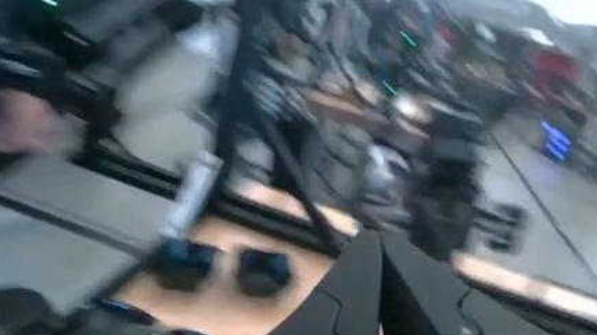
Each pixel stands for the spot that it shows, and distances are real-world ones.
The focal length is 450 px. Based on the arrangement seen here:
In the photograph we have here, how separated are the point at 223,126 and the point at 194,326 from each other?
301 mm

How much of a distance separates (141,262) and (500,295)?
0.534m

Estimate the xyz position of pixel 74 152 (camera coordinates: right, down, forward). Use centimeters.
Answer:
(-38.4, -2.4, 80.5)

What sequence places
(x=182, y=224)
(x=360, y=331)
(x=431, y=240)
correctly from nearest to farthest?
1. (x=360, y=331)
2. (x=431, y=240)
3. (x=182, y=224)

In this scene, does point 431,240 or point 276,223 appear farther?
point 276,223

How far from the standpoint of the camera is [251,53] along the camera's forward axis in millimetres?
650

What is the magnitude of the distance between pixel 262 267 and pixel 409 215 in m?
0.208

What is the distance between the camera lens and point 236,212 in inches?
29.55

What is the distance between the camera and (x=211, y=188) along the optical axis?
0.711m

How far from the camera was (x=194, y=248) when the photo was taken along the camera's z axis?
1.961ft

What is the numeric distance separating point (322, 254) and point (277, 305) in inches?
6.25

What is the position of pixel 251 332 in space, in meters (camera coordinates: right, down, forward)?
(-0.053, 0.187, 0.511)

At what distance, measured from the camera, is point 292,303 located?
0.575m

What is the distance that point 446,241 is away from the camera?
1.590 feet

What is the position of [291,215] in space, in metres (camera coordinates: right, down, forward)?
(-0.011, 0.081, 0.771)

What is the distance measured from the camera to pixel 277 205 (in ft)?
2.630

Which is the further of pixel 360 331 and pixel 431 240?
pixel 431 240

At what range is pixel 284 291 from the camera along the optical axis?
0.585 metres

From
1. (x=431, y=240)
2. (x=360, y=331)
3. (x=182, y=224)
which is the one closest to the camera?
(x=360, y=331)

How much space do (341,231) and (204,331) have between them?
0.297 m

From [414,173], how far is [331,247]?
0.819 feet

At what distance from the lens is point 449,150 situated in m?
0.480

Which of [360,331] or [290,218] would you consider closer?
[360,331]
